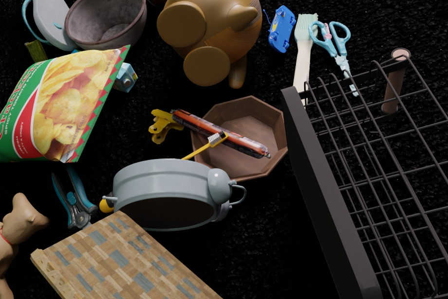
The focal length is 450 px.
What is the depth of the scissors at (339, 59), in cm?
61.7
